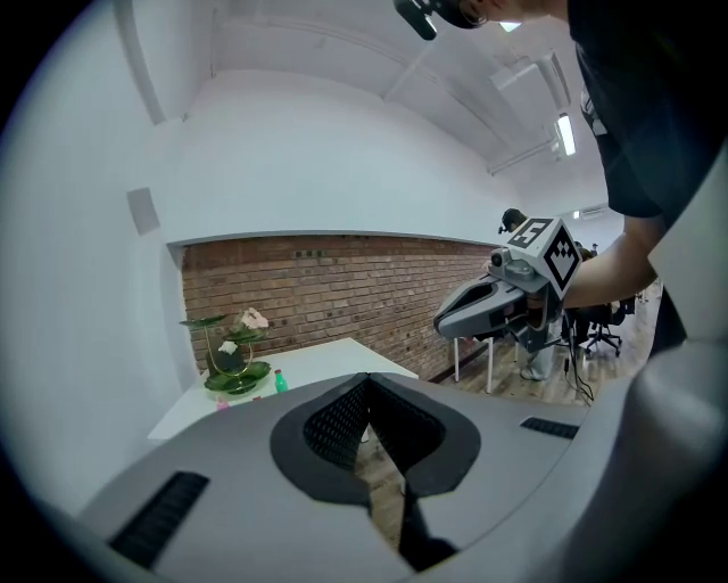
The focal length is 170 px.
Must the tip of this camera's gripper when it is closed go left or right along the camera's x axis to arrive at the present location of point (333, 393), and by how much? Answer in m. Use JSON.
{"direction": "left", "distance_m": 0.024}

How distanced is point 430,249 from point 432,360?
105.4 centimetres

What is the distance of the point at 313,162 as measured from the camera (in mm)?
947

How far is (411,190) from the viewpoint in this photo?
1.317 m

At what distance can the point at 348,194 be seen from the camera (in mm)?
1055

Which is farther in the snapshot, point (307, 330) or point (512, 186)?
point (512, 186)

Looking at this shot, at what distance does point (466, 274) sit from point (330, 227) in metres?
1.641

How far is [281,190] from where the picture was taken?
86.1 centimetres

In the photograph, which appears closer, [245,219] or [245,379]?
[245,379]

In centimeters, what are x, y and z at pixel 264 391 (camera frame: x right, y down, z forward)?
(-33.4, 33.3, 47.7)

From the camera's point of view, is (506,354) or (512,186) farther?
(512,186)

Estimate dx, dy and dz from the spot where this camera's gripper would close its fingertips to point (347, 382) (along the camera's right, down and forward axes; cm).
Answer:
(-1.8, 0.0, -1.5)

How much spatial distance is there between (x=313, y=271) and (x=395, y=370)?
78.3cm

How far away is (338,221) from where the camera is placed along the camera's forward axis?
3.332 ft

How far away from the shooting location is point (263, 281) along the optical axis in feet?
3.056

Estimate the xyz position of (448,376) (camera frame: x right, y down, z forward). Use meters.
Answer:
(0.878, 0.897, 1.597)

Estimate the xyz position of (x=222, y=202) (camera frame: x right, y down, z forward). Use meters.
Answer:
(-0.770, -0.481, 0.710)

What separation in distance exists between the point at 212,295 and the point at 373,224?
1.099 metres

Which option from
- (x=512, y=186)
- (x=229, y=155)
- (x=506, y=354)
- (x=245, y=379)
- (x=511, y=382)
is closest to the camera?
(x=245, y=379)

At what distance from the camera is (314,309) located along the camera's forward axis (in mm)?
1062

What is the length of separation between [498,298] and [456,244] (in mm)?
1907

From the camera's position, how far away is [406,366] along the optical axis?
1363 mm

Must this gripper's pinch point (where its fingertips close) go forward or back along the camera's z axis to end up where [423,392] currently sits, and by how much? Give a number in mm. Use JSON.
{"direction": "back", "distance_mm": 31}

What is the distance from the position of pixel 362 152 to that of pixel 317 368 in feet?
4.835

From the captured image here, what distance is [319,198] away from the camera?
0.965m

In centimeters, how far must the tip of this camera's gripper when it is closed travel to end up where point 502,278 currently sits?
19.5

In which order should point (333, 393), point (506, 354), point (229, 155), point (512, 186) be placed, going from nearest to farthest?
1. point (333, 393)
2. point (229, 155)
3. point (506, 354)
4. point (512, 186)
